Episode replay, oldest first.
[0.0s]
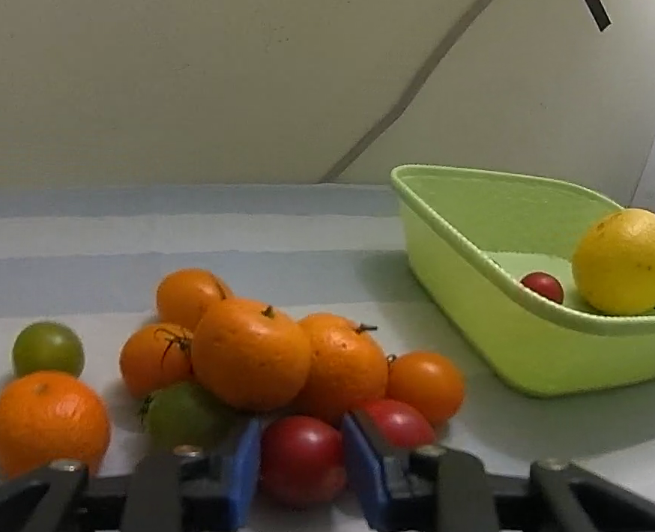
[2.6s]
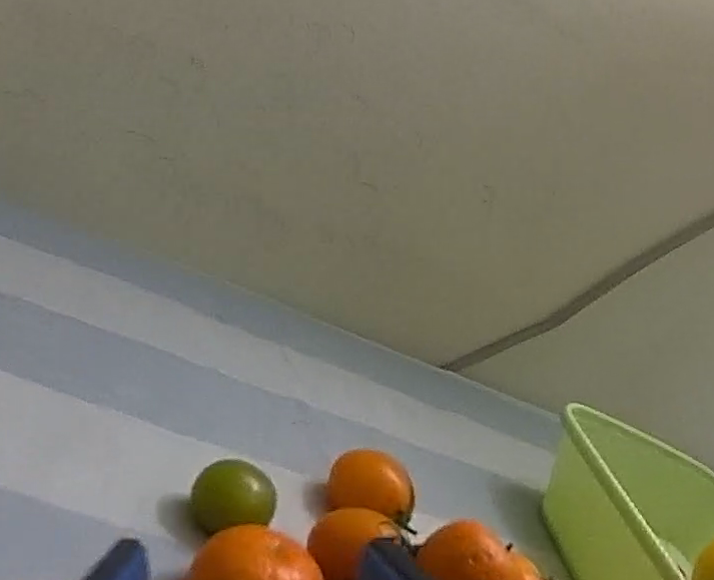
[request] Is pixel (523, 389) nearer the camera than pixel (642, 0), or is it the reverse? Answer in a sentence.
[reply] Depth-wise, of pixel (523, 389) and pixel (642, 0), the nearer is pixel (642, 0).
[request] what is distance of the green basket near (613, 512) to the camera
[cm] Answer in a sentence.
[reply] From where the picture was taken, the green basket near (613, 512) is about 31.0 cm away.
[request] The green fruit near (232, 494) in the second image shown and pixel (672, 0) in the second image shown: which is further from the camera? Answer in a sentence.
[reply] Comparing the green fruit near (232, 494) in the second image shown with pixel (672, 0) in the second image shown, the object at greater depth is pixel (672, 0) in the second image shown.
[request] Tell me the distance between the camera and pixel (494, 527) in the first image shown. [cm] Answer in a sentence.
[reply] The camera's distance to pixel (494, 527) in the first image shown comes out to 7.2 cm.
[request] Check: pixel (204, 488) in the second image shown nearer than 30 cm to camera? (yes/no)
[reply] Yes.
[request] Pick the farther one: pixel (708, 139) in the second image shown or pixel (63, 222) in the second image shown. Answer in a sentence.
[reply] In terms of distance to the camera, between pixel (708, 139) in the second image shown and pixel (63, 222) in the second image shown the larger belongs to pixel (708, 139) in the second image shown.
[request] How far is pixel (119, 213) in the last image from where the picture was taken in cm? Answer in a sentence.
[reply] Pixel (119, 213) in the last image lies at roughly 40.7 cm from the camera.
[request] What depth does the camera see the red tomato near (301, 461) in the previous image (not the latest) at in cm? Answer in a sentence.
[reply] The red tomato near (301, 461) in the previous image (not the latest) appears at a camera distance of 15.0 cm.
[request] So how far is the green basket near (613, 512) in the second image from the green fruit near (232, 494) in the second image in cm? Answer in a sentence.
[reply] Measured in 3D, the distance from the green basket near (613, 512) in the second image to the green fruit near (232, 494) in the second image is 18.2 cm.
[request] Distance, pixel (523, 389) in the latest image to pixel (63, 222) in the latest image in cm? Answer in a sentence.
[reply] The segment joining pixel (523, 389) in the latest image and pixel (63, 222) in the latest image has a length of 34.4 cm.
